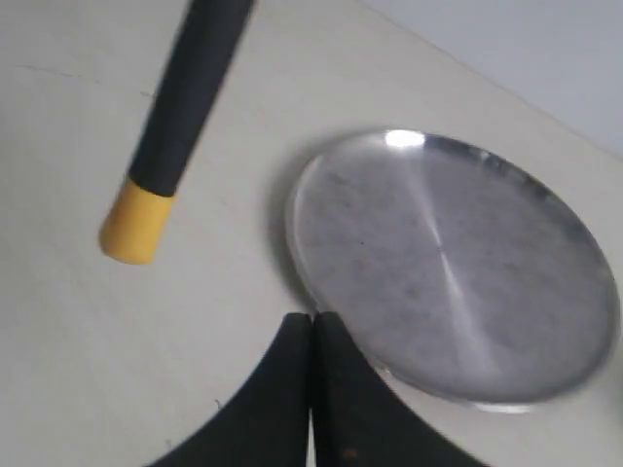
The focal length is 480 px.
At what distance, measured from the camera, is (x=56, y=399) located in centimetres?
26.7

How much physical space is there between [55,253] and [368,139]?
273mm

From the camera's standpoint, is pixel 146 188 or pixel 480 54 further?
pixel 480 54

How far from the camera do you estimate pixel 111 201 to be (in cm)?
36.3

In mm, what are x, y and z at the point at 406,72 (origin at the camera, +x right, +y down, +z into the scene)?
(112, -165, 562)

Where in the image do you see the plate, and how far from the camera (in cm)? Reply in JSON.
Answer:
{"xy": [448, 257], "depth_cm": 37.6}

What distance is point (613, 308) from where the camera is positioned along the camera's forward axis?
0.358 metres

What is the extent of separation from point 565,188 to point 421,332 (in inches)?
9.77

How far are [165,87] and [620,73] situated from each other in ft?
1.607

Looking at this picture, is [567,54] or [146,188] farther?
[567,54]

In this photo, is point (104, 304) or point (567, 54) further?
point (567, 54)

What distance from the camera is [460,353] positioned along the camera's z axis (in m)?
0.320

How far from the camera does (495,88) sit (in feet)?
1.882

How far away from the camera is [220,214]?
14.66 inches

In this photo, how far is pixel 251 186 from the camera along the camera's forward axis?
1.306 feet

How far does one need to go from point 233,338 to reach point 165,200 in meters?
0.143

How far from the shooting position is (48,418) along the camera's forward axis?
260 mm

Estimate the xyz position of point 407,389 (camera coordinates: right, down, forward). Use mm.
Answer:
(61, 111, 303)
